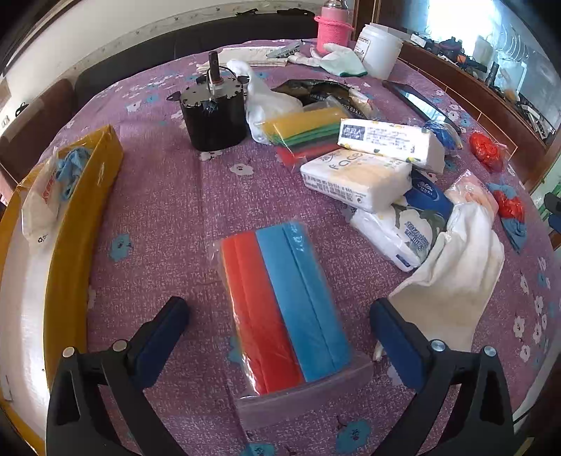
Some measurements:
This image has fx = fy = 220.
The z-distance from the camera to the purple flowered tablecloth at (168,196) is 15 centimetres.
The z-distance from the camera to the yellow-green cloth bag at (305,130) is 15 centimetres.
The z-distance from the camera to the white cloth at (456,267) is 10 centimetres.
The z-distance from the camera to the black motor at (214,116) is 15 centimetres.
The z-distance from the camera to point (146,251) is 13 centimetres.
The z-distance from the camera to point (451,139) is 16 centimetres.
